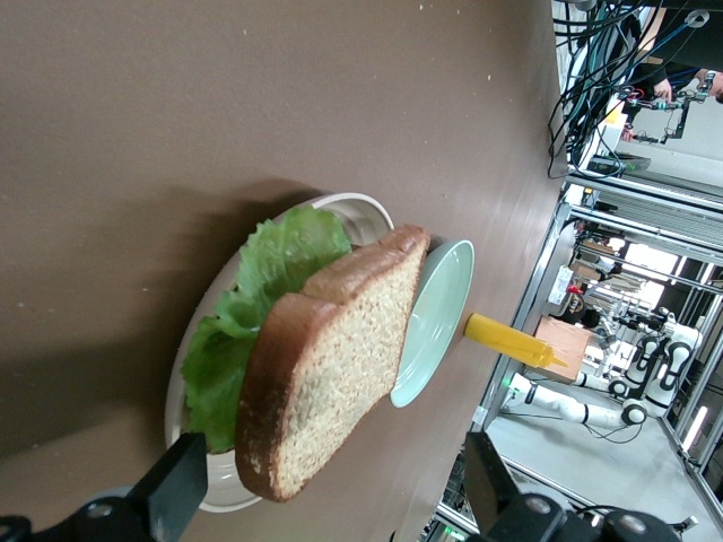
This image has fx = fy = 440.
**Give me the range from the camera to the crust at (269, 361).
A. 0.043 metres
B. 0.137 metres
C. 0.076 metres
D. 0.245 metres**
B.

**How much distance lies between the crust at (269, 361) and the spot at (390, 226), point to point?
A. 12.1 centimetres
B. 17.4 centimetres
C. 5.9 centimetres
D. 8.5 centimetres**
B.

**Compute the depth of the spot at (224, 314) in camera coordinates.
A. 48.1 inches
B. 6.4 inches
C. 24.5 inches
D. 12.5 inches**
B.

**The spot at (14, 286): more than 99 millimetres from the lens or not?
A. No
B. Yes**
B.

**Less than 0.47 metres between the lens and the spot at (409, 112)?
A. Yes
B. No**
A.

